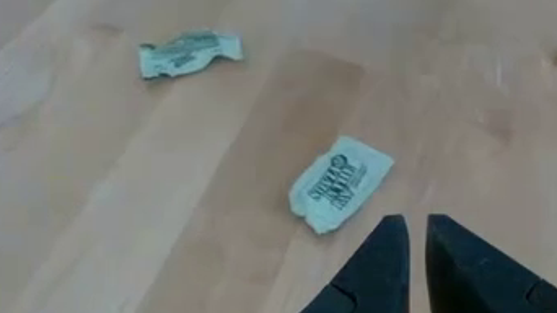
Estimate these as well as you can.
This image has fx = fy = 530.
The spot at 83,261 is at a depth of 24.0 cm.
Of the spot at 227,4 and the spot at 98,152, nearest the camera position is the spot at 98,152.
The vector from the spot at 238,41 to the spot at 546,222 has a length of 19.8 cm.
For the spot at 546,222 versus the spot at 238,41, the deeper object is the spot at 238,41.
Checking the spot at 65,255 against the spot at 75,118, the farther from the camera turns out to be the spot at 75,118.
distance from the spot at 65,255 to the spot at 98,152 is roughly 5.4 cm
The spot at 75,118 and the spot at 227,4 sit about 11.6 cm from each other.
